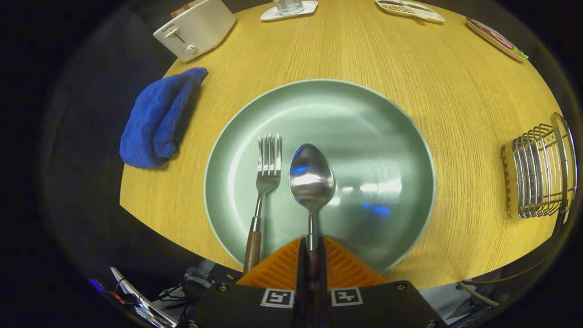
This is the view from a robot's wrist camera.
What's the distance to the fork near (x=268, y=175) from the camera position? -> About 16.9 centimetres.
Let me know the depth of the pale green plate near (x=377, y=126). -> About 14.7 centimetres.
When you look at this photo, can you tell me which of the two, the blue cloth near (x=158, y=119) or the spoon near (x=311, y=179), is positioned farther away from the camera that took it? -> The blue cloth.
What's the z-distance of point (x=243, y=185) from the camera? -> About 17.7 centimetres.
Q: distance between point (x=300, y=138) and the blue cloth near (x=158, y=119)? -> About 19.9 centimetres.
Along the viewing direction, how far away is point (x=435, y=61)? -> About 16.1 centimetres.
